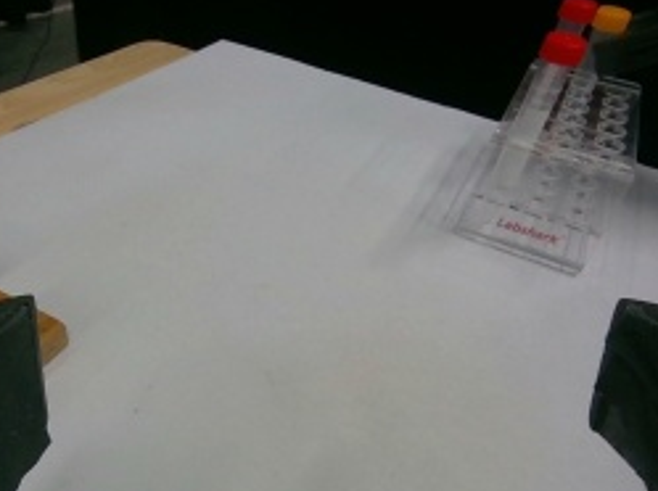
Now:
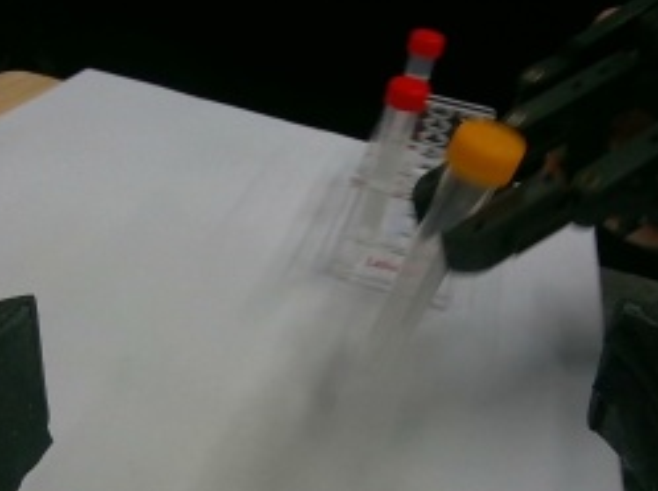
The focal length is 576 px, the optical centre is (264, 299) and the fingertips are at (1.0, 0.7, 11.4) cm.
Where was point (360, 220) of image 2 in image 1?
[495, 178]
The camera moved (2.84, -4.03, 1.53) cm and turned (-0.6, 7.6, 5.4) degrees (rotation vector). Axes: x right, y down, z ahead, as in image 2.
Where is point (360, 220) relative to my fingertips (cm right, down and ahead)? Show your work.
Match in image 1: (495, 178)
Lens distortion: small
With the camera's turn undone = (495, 178) rotated by (0.6, -7.6, -5.4) degrees = (399, 160)
Parallax in y = 160 − 220 = -60 px
Pixels from centre = 160 − 299 = -139 px
Depth = (focal length × move down − pixels from centre × move ahead) ÷ parallax = (576 × (-4.03) − (-139) × 1.53) ÷ (-60) = (-2321.28 − (-212.67)) ÷ (-60) = -2108.61 ÷ (-60) = 35.1 cm
Right of the camera = (x − centre x) × depth ÷ focal length = (360 − 264) × 35.1 ÷ 576 = 5.9 cm
Down from the camera = (y − centre y) × depth ÷ focal length = (220 − 299) × 35.1 ÷ 576 = -4.8 cm
From the fingertips = (right, down, depth) − fingertips = (5.9, -4.8, 35.1) − (1.0, 0.7, 11.4) = (4.9, -5.5, 23.7) cm
Is that point where the fingertips would close? no
